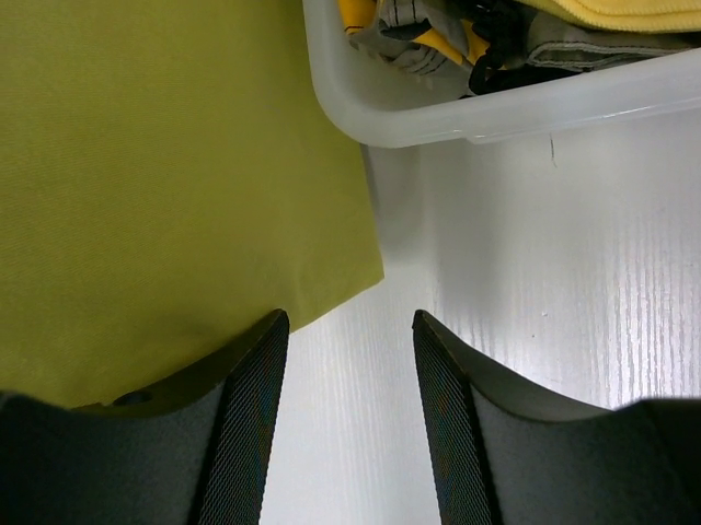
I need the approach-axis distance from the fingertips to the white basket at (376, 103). approximately 8.3 cm
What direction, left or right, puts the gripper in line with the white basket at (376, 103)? right
